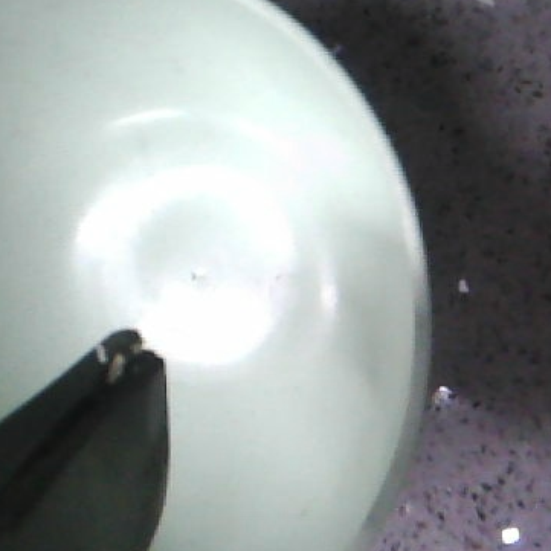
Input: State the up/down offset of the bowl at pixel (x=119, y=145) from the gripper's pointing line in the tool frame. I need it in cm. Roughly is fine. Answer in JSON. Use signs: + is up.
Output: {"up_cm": 1}
